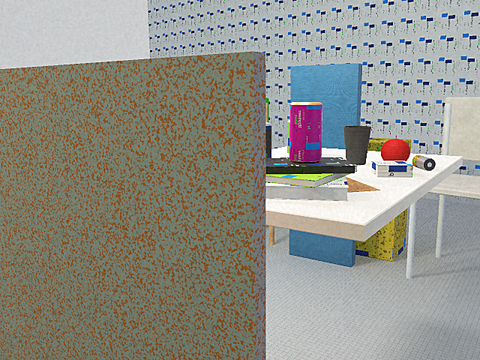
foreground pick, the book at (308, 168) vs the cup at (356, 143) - the book
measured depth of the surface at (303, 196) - 33.9 inches
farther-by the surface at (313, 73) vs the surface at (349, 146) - 41.4 inches
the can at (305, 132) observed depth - 36.2 inches
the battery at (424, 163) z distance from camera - 45.3 inches
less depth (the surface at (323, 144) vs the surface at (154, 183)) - the surface at (154, 183)
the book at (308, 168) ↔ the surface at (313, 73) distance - 59.7 inches
